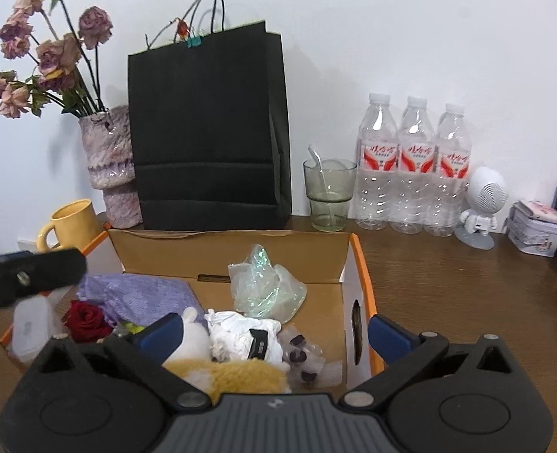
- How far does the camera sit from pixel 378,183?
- 42.7cm
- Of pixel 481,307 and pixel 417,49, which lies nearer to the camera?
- Pixel 481,307
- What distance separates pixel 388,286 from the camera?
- 33.4cm
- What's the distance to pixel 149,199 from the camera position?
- 46.1cm
